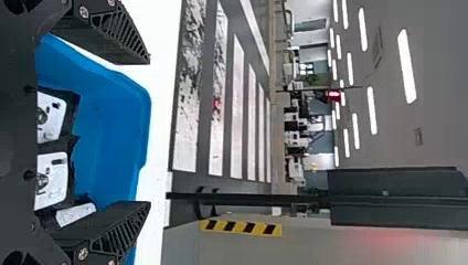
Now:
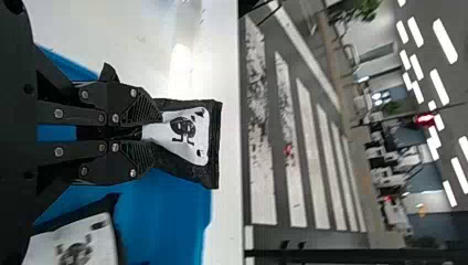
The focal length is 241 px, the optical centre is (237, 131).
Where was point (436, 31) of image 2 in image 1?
[360, 18]
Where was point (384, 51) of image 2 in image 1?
[317, 25]
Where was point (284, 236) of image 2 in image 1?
[200, 183]
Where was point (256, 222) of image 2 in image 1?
[177, 169]
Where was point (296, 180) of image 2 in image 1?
[218, 134]
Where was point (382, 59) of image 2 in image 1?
[314, 32]
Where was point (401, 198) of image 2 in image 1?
[302, 157]
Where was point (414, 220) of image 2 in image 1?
[308, 175]
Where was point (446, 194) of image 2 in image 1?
[334, 157]
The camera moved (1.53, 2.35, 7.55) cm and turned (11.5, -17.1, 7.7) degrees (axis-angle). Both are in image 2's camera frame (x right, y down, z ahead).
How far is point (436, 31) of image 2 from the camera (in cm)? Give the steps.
Same point in image 1: (360, 18)
Lens distortion: small
Without the rotation = (360, 18) rotated by (-11.5, 17.1, -7.7) degrees = (436, 34)
Disparity in y = 34 - 31 = 3 px, too small to triangulate
Estimated depth: about 525.2 cm
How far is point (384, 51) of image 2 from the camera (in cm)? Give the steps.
Same point in image 1: (317, 25)
Lens distortion: small
Without the rotation = (317, 25) rotated by (-11.5, 17.1, -7.7) degrees = (384, 53)
Disparity in y = 53 - 51 = 2 px, too small to triangulate
Estimated depth: about 673.4 cm
